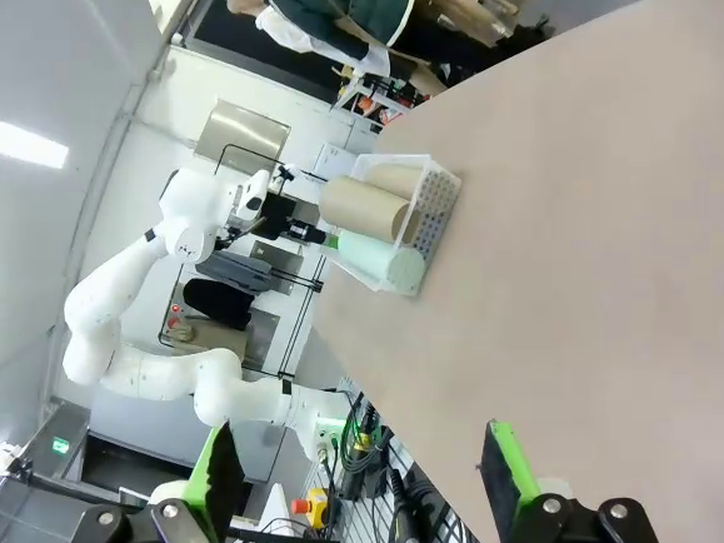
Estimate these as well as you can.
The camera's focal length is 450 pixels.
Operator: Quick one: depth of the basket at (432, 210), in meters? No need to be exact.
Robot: Roughly 0.66 m.
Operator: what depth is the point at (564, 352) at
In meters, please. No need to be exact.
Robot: The point at (564, 352) sits about 0.37 m away.
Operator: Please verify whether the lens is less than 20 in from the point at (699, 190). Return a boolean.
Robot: true
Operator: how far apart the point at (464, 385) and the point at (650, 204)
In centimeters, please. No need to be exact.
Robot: Roughly 28 cm.
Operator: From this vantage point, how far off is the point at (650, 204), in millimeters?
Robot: Its depth is about 327 mm.
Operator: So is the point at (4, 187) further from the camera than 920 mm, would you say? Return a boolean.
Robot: true
